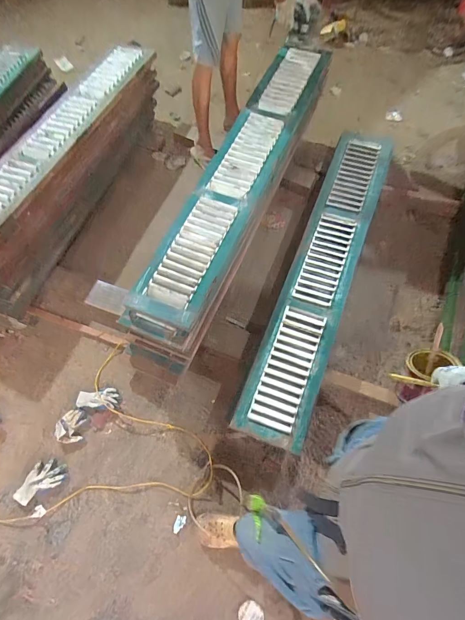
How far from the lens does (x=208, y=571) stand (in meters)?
1.02

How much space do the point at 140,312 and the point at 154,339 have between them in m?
0.12

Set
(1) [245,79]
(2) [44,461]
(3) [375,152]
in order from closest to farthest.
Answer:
(2) [44,461] → (3) [375,152] → (1) [245,79]

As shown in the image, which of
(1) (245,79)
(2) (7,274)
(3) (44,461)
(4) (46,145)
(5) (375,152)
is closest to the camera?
(3) (44,461)

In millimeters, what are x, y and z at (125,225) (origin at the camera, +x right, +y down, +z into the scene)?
(-609, -457, 1835)

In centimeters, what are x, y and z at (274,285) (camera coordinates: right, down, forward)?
(19.7, -10.2, 160.4)

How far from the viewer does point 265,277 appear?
1.57 metres

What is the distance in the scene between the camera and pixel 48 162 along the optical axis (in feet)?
4.85

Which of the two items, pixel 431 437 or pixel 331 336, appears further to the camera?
pixel 331 336

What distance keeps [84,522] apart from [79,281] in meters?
1.13

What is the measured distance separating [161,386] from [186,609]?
32.50 inches

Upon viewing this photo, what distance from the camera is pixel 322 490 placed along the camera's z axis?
117.2 cm

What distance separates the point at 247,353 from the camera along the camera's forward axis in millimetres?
1457

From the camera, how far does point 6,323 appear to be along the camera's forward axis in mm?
1437

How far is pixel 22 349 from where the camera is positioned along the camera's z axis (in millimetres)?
1416

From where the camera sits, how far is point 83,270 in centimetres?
164.9

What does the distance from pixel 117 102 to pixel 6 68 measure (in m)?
0.76

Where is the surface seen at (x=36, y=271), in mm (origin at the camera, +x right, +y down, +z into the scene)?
(-923, -170, 1465)

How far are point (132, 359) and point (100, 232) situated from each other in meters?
0.79

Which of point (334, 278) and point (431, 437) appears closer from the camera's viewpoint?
point (431, 437)

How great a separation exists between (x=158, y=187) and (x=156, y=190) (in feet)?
0.06

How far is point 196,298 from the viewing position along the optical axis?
1.20 metres

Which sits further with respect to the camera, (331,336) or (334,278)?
(334,278)
